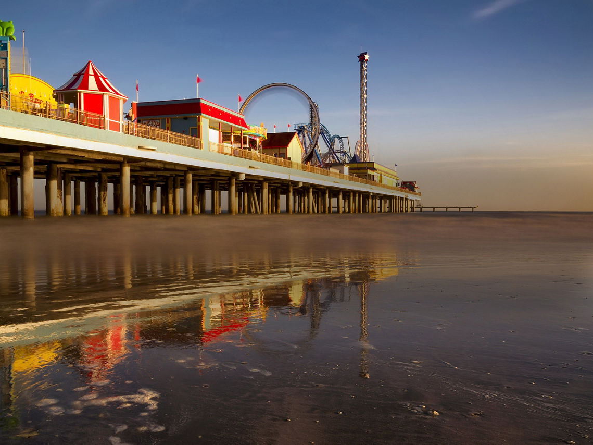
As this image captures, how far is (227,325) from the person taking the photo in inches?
185

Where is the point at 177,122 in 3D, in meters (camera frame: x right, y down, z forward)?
(-9.91, -8.33, 39.81)

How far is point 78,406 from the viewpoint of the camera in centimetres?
269

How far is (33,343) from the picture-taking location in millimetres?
4014

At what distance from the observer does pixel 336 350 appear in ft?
12.5

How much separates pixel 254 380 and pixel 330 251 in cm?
1039

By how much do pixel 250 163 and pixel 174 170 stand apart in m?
6.94

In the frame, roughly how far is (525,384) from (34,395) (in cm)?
303

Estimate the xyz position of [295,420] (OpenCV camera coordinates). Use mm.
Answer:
(-3, 1049, 2527)

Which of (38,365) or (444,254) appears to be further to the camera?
(444,254)

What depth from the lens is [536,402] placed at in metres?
2.75

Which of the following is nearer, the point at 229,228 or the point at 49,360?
the point at 49,360

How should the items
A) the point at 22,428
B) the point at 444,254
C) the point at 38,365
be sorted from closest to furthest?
the point at 22,428 < the point at 38,365 < the point at 444,254

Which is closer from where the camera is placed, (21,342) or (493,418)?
(493,418)

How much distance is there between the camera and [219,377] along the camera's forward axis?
316 cm

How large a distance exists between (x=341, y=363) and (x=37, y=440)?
1935mm

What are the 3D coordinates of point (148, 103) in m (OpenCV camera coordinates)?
(-12.70, -10.22, 40.95)

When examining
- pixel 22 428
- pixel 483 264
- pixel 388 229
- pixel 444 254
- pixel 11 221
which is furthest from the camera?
pixel 388 229

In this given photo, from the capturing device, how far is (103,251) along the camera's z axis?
12.8 metres

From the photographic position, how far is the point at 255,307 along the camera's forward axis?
5.66 meters

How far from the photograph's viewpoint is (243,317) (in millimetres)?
5074

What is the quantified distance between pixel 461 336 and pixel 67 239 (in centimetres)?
1409

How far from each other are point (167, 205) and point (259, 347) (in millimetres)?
49942
